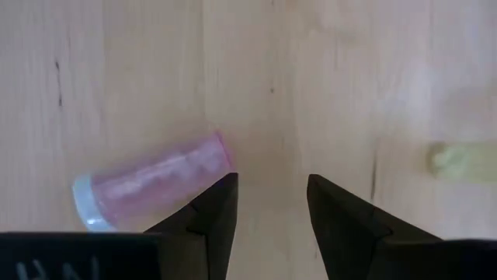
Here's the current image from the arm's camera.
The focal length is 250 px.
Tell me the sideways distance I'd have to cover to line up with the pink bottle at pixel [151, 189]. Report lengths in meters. 0.057 meters to the left, more or less.
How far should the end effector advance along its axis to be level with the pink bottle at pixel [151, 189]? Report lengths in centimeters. Around 0.8 centimeters to go.
